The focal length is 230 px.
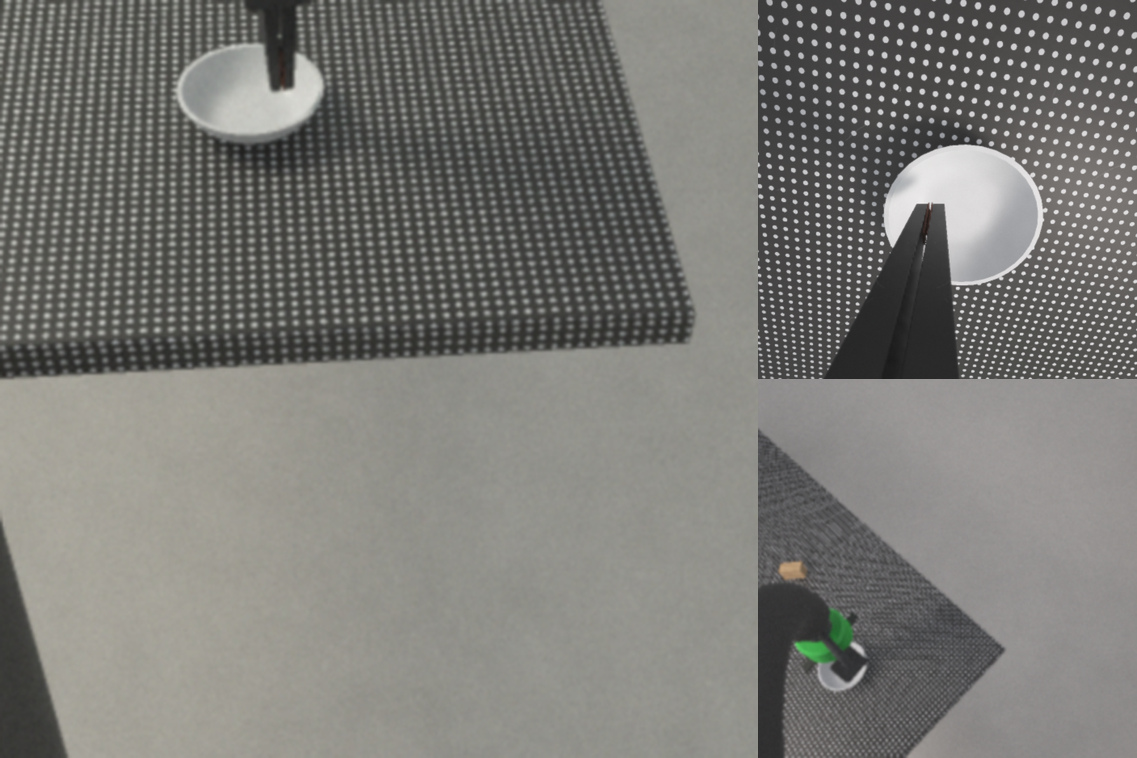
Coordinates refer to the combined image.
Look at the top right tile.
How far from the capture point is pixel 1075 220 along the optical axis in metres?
0.180

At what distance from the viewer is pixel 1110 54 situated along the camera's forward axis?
13.7 centimetres

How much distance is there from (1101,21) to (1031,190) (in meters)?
0.105

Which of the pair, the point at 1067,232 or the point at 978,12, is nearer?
the point at 978,12

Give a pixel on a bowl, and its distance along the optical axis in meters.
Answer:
(975, 209), 0.173 meters

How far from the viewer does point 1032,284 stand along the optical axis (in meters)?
0.204

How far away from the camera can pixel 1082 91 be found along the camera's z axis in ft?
0.475

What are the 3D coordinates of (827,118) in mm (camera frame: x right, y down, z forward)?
(-80, -48, 153)

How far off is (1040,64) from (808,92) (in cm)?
14.7

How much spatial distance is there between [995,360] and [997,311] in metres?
0.063

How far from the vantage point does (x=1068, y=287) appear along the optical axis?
20.5 cm

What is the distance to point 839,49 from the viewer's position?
137mm

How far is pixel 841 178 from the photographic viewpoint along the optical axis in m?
0.169

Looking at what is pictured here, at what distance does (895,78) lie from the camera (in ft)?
0.468

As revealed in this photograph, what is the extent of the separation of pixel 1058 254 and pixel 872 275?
0.507ft

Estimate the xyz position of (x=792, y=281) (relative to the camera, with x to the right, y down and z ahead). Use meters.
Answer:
(-0.134, 0.079, 0.206)
